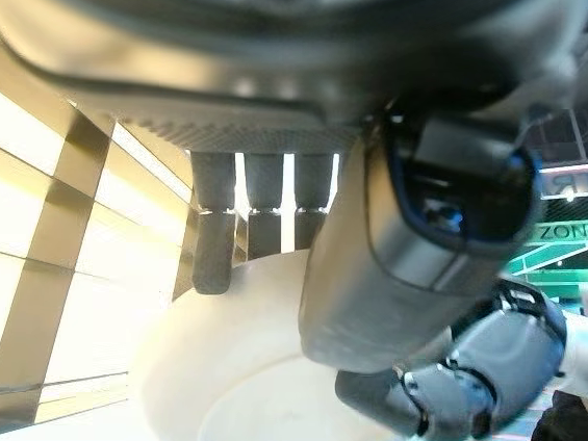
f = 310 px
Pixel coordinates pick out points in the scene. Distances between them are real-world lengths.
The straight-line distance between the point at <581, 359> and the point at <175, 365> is 24.7 centimetres.
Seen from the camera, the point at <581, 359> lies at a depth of 19.4 centimetres.
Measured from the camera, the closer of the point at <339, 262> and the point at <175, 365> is the point at <339, 262>.
